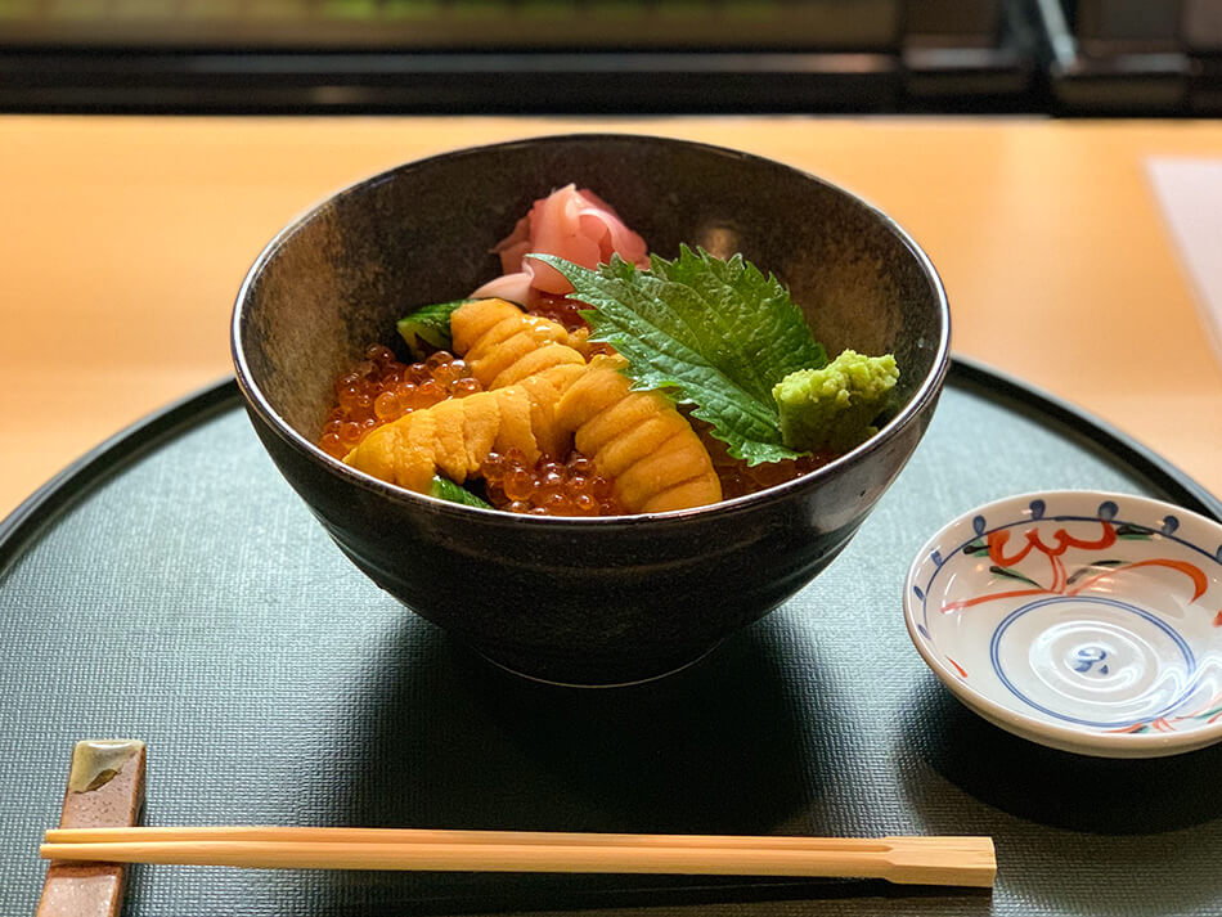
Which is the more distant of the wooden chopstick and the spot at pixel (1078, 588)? It would be the spot at pixel (1078, 588).
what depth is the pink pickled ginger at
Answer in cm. Estimated at 54.9cm.
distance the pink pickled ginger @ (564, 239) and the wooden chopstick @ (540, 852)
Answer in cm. Around 18.0cm.
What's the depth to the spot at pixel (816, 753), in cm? Approximately 48.3cm.
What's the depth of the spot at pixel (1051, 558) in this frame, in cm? 52.9cm or so.
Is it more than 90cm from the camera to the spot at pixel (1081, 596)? No
